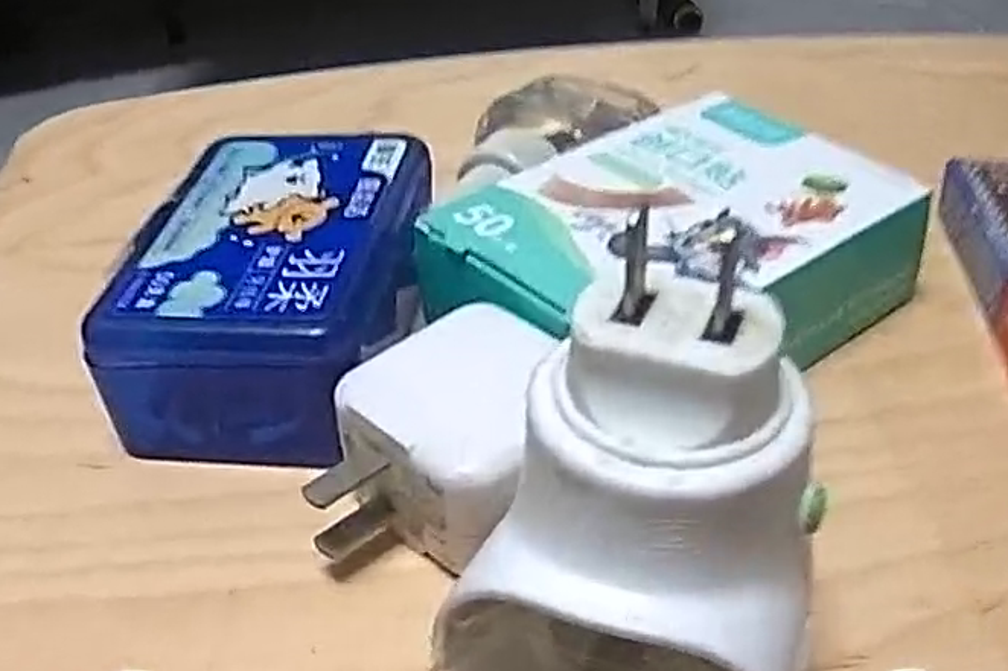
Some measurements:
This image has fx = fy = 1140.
nearest to cam (the green box @ 684,242|the white charger @ 417,425) = white charger
farther from viewpoint the wooden table @ 988,546 vs the plug-in vaporizer @ 638,516 = wooden table
width of the blue tin @ 258,288 in scene (millimeters) = 67
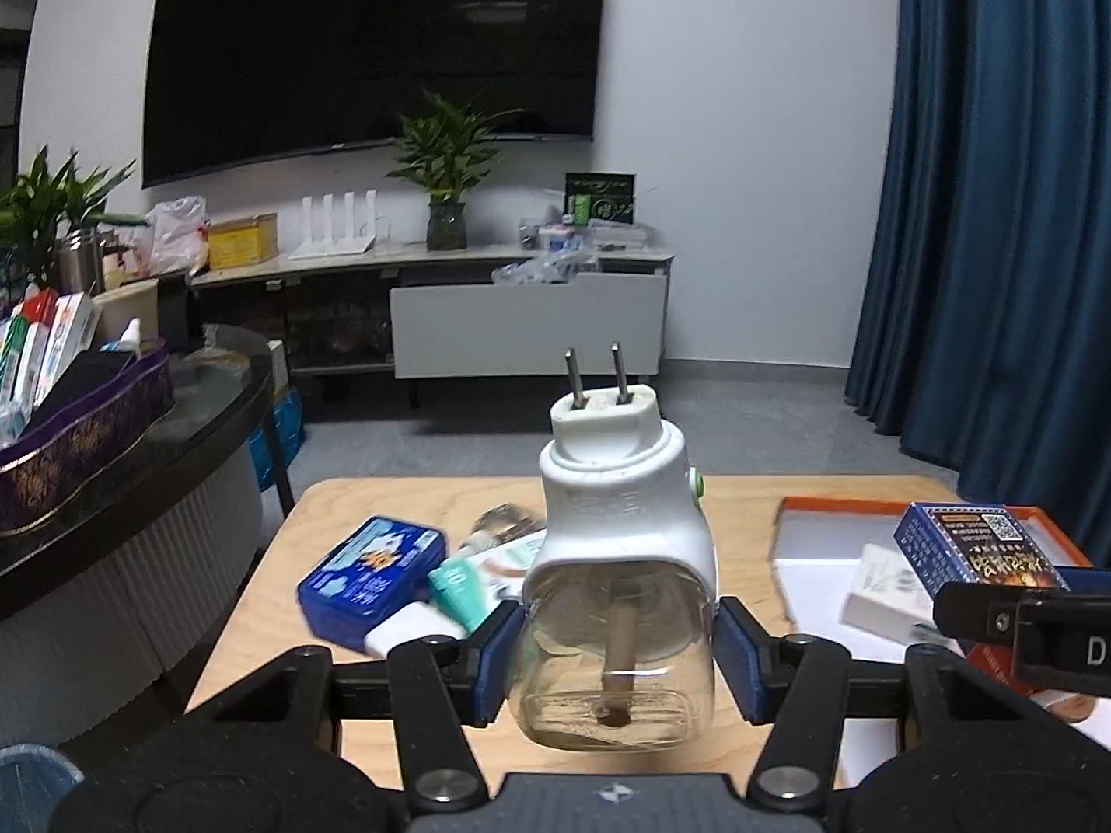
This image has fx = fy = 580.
nearest to cam (the white plug-in vaporizer @ 622,562|the wooden table @ 744,531) = white plug-in vaporizer
farther from viewpoint the card box @ 975,543 vs the blue tin @ 373,574 = blue tin
